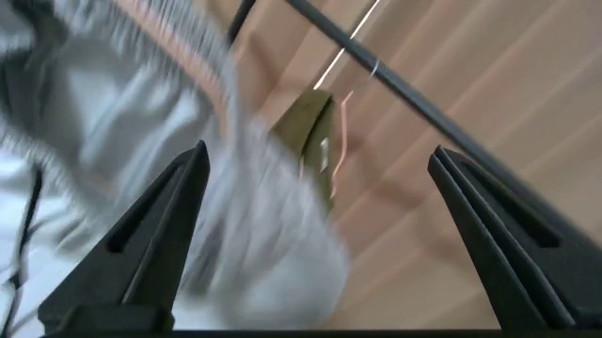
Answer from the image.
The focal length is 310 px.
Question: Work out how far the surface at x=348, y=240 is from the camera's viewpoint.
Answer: Around 75.1 cm.

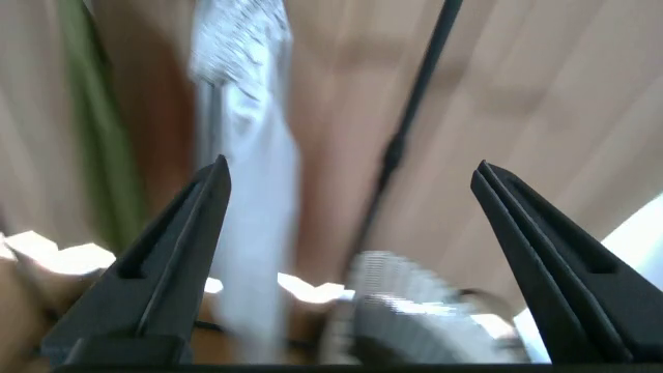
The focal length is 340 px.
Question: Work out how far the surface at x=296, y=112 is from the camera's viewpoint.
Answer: Around 68.6 cm.

